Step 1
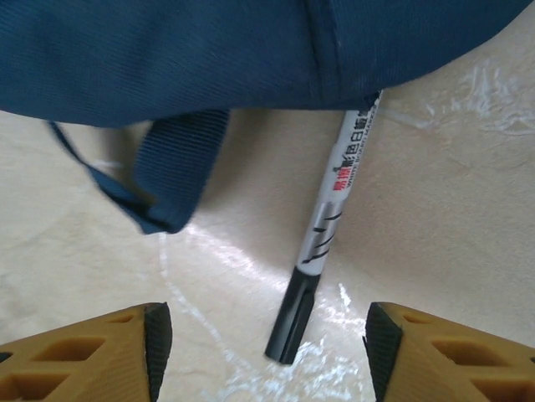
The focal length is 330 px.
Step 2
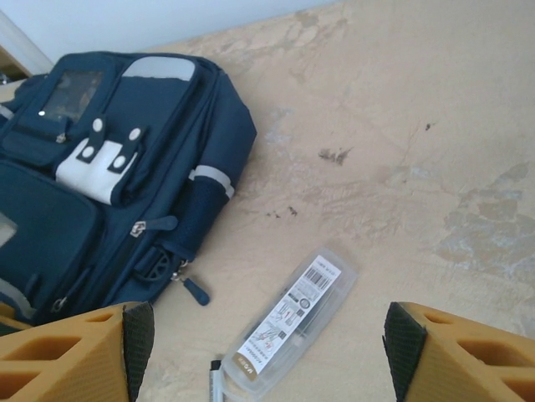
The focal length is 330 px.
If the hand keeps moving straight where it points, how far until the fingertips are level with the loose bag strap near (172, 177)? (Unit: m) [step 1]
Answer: Looks like 0.032 m.
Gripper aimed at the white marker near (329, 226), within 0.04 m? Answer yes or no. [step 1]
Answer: Yes.
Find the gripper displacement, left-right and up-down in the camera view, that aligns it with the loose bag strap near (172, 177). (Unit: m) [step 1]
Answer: Move 0.032 m left and 0.030 m up to align with the loose bag strap near (172, 177).
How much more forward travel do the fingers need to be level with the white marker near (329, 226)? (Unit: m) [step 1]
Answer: 0.034 m along the approach axis.
